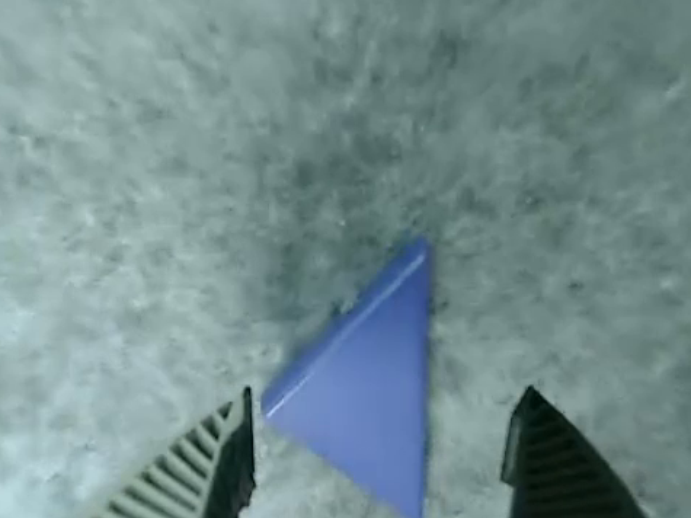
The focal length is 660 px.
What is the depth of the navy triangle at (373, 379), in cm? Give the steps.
Physical size ≈ 3.2 cm
Edges: (277, 376), (428, 381)
Size in the image = √((428 - 277)² + (381 - 376)²) = 151 px
Distance from the camera = focal length × physical size / size in the image = 660 × 3.2 / 151 = 14.0 cm
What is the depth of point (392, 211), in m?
0.128
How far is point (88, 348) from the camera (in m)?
0.137
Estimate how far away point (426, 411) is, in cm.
14.6
